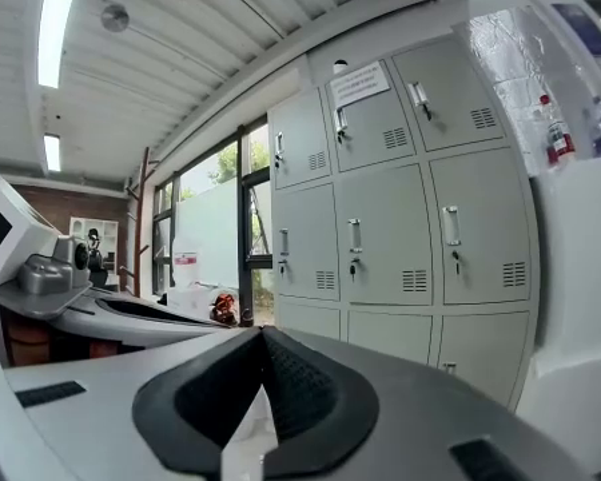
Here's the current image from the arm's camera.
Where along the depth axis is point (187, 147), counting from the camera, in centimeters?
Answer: Roughly 226.9cm.
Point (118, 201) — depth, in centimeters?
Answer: The depth is 321.2cm.
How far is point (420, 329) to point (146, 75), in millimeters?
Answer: Roughly 2702mm.
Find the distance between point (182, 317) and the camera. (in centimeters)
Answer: About 12.3cm.
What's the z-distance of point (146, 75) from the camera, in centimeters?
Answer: I'd say 124.4cm.
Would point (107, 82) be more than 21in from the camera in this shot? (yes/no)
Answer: yes
